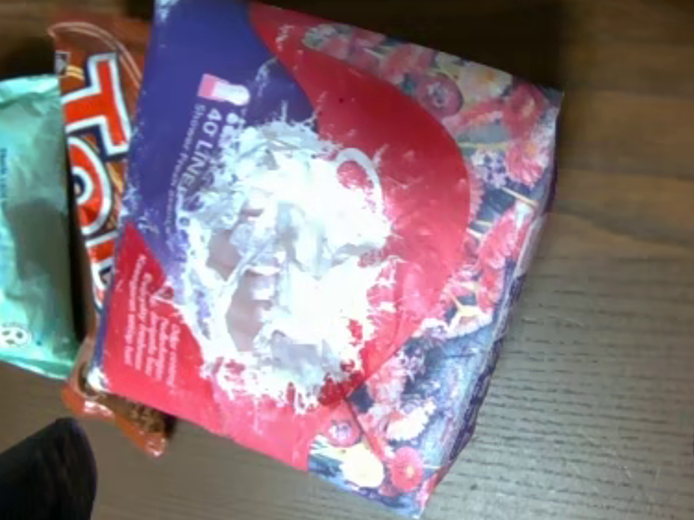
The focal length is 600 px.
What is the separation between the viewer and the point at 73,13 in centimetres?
20.3

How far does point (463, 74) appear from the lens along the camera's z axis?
0.148 m

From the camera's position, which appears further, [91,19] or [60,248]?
[60,248]

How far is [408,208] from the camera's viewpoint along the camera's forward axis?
15.2 centimetres

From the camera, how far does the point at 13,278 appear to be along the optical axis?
238 millimetres

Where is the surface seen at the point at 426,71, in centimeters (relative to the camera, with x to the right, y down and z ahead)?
(2.0, -4.8, 14.9)

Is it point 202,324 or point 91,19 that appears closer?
point 202,324

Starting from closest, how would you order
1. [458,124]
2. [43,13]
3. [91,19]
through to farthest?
[458,124], [91,19], [43,13]

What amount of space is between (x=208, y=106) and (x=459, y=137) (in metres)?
0.069

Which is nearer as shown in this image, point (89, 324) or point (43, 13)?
point (43, 13)

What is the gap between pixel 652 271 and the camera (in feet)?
0.617

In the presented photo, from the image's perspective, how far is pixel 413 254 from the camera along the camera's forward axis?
15.3 centimetres

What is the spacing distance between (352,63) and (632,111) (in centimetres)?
9.1

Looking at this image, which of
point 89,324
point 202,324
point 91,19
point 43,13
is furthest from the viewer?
point 89,324

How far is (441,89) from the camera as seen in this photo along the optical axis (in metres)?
0.147

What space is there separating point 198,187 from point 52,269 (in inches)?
4.67

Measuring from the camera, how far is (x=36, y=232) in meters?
0.239

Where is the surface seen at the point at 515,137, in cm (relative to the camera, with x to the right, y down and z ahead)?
(4.1, -2.9, 14.2)

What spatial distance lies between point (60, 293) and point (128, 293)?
0.286 feet

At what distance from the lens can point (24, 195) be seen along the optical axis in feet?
0.748

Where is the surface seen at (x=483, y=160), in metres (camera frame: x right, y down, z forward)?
(0.034, -0.025, 0.145)

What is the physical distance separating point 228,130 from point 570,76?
0.106 metres

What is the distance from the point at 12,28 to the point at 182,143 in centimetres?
13.6
